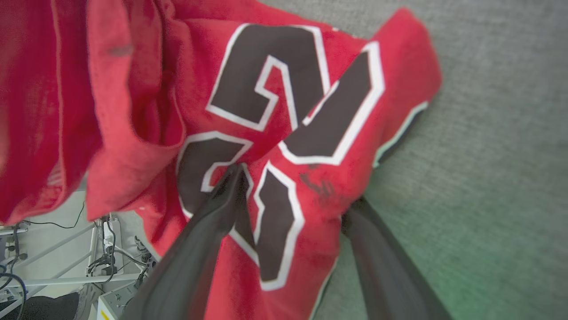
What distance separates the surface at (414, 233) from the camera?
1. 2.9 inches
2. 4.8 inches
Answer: 1
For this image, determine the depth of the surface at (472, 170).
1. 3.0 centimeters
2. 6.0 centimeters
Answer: 2
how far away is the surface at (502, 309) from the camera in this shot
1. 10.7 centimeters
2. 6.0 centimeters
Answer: 2
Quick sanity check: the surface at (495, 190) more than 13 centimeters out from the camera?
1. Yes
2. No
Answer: 2
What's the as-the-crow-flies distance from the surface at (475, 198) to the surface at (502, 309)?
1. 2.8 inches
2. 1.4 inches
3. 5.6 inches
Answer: 2
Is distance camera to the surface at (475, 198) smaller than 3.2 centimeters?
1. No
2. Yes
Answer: 1
